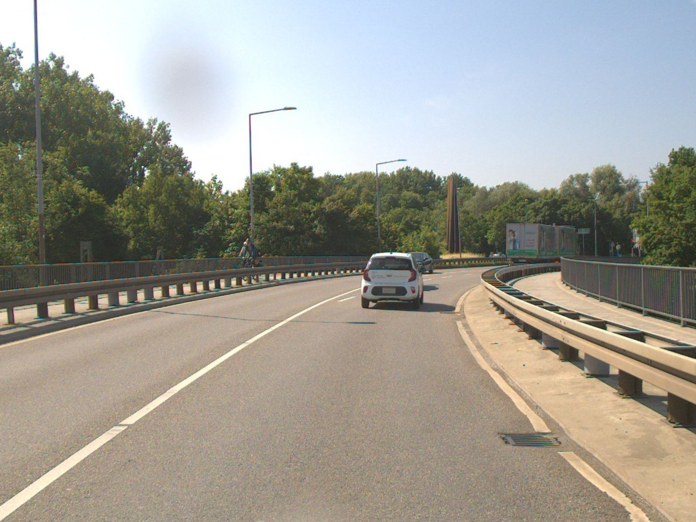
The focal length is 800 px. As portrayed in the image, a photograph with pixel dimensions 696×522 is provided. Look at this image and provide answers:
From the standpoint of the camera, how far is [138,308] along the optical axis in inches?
769

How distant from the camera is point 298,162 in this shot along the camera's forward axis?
70474 mm

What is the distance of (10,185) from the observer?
6463cm

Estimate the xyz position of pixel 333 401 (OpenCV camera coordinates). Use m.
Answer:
(-0.15, 1.35, 8.11)

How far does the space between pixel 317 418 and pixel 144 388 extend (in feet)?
7.79

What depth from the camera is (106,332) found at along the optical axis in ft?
47.6

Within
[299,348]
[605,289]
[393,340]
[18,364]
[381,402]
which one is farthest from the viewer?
[605,289]

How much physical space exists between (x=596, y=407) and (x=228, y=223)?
65.7 m

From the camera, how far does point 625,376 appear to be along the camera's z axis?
26.0 feet

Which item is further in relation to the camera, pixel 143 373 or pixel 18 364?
pixel 18 364

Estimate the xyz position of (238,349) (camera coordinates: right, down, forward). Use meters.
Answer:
(-1.67, 1.29, 12.16)

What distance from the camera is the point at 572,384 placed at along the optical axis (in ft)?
28.5

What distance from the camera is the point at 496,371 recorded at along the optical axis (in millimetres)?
10165

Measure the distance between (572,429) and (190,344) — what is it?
7.29m

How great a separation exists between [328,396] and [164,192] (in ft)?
241

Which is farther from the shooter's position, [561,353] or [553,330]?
[561,353]

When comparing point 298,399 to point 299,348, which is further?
point 299,348

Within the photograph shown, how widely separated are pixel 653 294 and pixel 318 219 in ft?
168

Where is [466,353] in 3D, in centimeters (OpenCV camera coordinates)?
(178, 132, 1206)

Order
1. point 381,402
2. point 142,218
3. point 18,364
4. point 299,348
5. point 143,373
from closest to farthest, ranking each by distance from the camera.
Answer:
point 381,402
point 143,373
point 18,364
point 299,348
point 142,218

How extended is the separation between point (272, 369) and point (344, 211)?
2457 inches

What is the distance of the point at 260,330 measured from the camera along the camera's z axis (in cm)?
1520

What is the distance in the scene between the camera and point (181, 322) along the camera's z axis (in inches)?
654
